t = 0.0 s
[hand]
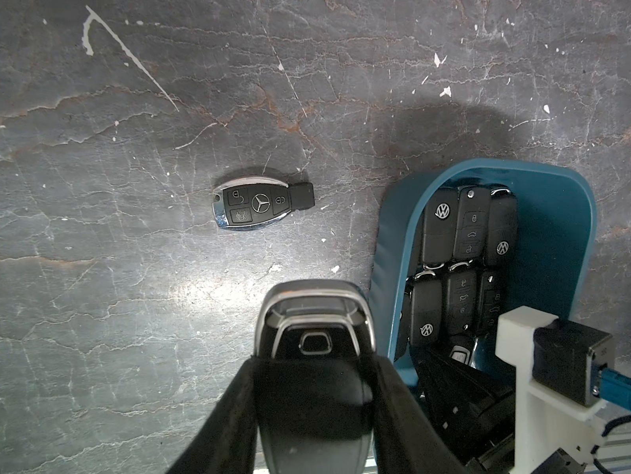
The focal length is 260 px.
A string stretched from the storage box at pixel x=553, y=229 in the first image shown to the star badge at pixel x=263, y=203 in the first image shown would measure 24 cm.
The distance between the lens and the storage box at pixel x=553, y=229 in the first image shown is 23 cm.
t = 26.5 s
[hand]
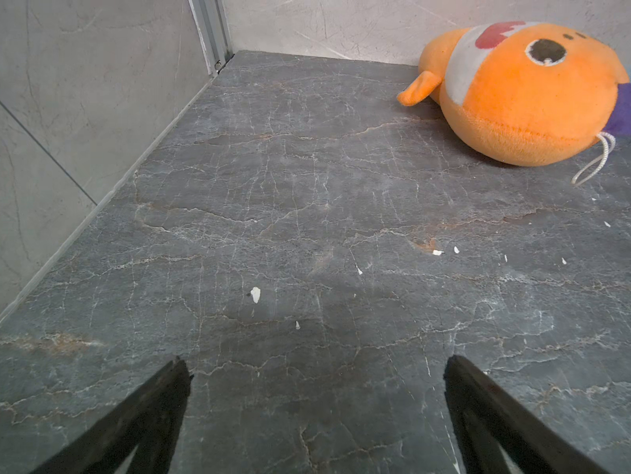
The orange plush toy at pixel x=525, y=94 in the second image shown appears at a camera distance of 17 cm.
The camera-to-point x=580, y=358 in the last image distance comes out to 15 cm.
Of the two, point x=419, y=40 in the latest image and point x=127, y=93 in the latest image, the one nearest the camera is point x=127, y=93 in the latest image.
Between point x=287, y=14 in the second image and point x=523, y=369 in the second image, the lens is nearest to point x=523, y=369 in the second image.
